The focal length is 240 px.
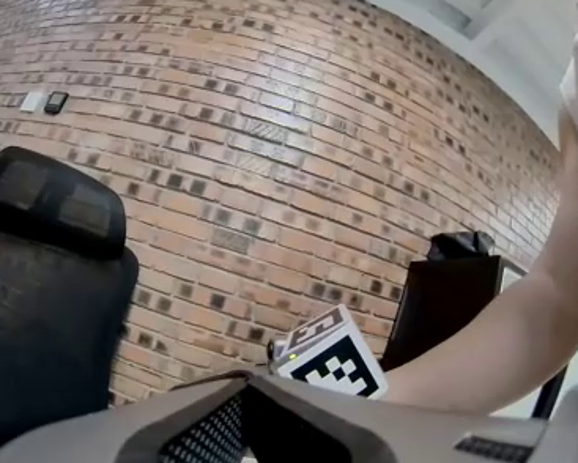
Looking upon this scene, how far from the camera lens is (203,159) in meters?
0.680

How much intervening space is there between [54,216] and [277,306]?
23.90 inches

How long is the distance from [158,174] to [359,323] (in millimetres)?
782

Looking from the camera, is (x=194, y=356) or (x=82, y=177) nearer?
(x=82, y=177)

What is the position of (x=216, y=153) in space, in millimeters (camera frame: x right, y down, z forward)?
(-213, -242, 691)

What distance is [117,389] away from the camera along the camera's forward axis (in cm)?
51.6

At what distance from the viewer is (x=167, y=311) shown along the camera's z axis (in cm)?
59.7

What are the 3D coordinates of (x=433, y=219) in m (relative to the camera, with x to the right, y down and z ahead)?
(0.538, -0.051, 0.851)

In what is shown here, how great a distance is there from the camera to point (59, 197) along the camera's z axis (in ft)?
1.113

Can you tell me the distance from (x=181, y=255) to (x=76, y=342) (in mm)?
359

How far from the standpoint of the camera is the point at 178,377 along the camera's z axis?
0.575m

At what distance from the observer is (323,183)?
0.759m

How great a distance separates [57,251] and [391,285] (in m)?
0.933

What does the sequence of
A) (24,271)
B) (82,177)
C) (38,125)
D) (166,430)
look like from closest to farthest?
(166,430)
(24,271)
(82,177)
(38,125)

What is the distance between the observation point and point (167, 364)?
1.878 feet

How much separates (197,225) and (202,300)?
217mm

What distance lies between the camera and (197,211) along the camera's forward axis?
656mm

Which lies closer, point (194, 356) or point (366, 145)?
point (194, 356)

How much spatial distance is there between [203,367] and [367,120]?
0.989 metres

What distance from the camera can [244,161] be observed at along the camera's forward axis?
27.90 inches

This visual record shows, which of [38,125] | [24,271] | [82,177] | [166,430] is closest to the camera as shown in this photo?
[166,430]

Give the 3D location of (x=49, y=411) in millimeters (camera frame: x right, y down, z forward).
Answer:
(-496, 382, 259)
